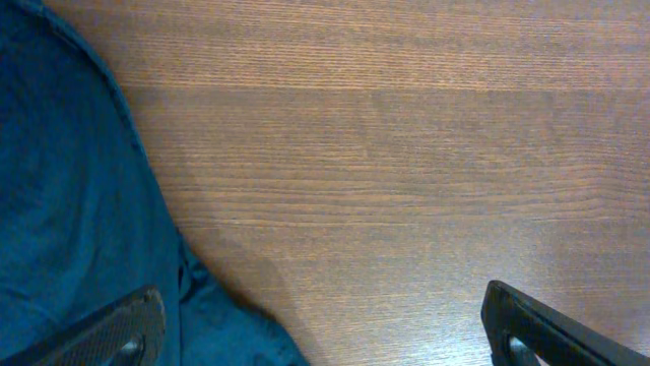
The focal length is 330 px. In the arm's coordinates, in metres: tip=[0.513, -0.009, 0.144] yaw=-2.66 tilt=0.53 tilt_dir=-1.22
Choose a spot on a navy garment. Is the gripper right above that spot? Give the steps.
Navy garment: at (93, 244)
Going straight down, the gripper lands at: (309, 242)
Error right in the image ≈ -0.140 m
Error up in the image ≈ 0.002 m
Image right, in the arm's axes = (cos(yaw), sin(yaw)) = (cos(-2.66), sin(-2.66)) = (-0.886, -0.463)
Image up, in the arm's axes = (-sin(yaw), cos(yaw)) = (0.463, -0.886)
Move = error right × image right + error up × image up = -0.140 × (-0.886, -0.463) + 0.002 × (0.463, -0.886) = (0.125, 0.063) m
Target = tip + move = (0.513, -0.009) + (0.125, 0.063) = (0.638, 0.054) m
Length of the move = √(0.125² + 0.063²) = 0.140 m
Lined up (within 0.02 m)? 0.140 ≥ 0.02, so no
